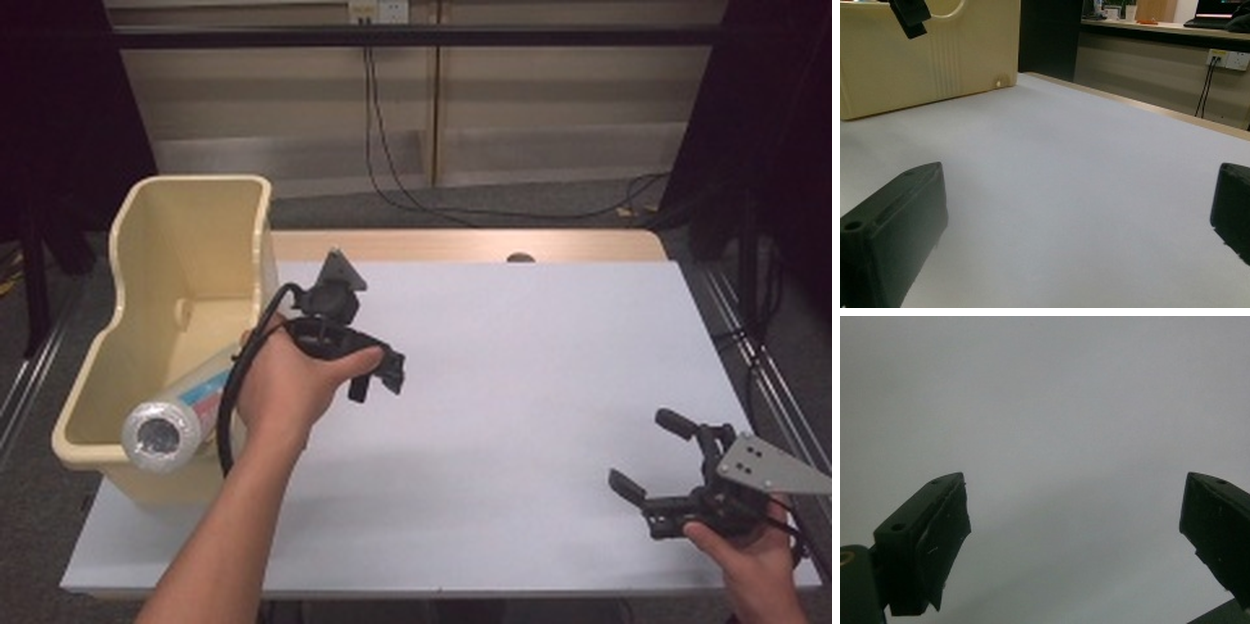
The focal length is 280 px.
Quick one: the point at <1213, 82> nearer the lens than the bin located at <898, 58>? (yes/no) no
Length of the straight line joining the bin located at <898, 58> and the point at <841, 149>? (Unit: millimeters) around 156 millimetres
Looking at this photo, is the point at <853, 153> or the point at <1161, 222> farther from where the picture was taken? the point at <853, 153>
